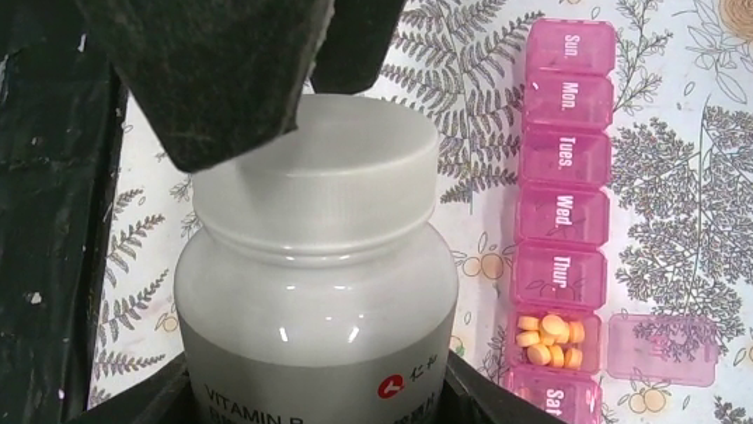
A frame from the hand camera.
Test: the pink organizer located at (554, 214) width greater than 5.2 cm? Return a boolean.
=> false
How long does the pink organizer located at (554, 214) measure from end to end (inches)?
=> I'd guess 1.6 in.
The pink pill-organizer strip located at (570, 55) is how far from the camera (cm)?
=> About 26.2 cm.
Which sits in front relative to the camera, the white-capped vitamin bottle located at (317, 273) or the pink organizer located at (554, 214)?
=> Going with the white-capped vitamin bottle.
